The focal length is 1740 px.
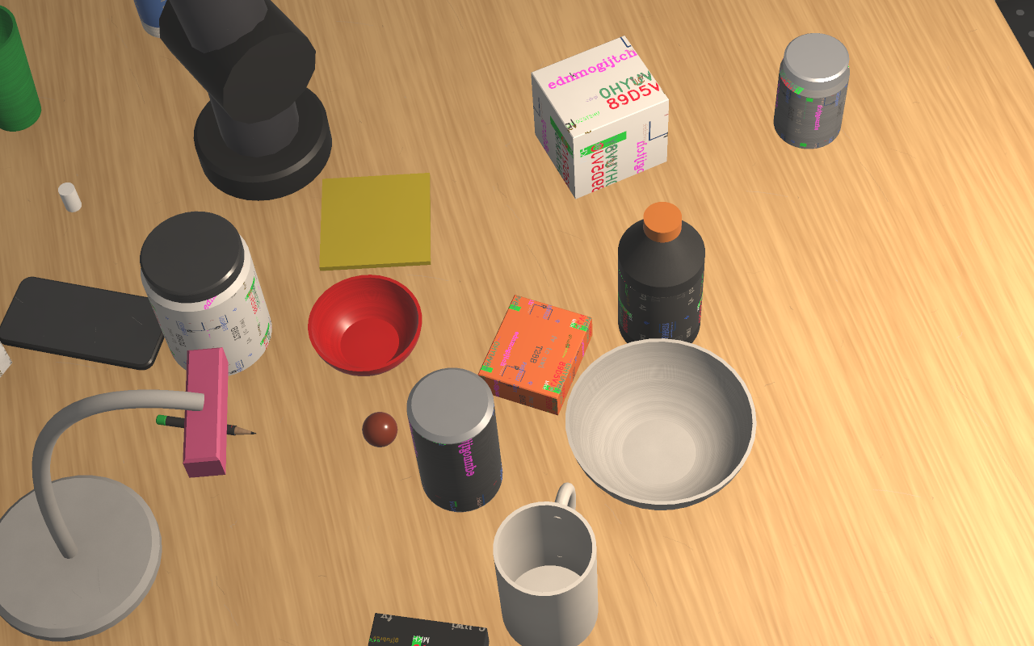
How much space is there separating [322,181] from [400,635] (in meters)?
0.458

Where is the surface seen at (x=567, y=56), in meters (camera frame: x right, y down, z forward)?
(0.048, -0.252, 1.646)

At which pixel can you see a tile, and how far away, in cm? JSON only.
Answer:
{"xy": [376, 222], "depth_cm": 154.6}

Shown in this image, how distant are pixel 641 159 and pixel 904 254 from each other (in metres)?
0.244

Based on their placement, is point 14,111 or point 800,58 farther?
point 14,111

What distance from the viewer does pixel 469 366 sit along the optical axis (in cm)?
146.7

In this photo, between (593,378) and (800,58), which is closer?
(593,378)

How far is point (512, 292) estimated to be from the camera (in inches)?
59.24

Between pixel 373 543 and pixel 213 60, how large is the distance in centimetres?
41.7

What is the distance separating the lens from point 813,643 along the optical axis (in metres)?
1.319

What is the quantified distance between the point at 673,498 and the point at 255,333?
1.221 ft

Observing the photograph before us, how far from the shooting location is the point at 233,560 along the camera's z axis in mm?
1380

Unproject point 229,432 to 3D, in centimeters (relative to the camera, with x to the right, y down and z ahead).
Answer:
(-23.7, 9.0, 143.6)

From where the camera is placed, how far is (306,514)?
4.590ft

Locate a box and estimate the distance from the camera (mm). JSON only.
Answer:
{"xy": [536, 354], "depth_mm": 1436}

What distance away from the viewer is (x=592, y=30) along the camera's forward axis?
5.453 ft

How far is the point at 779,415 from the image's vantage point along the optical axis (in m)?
1.426

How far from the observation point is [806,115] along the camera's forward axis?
1.526m

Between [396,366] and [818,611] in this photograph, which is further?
[396,366]
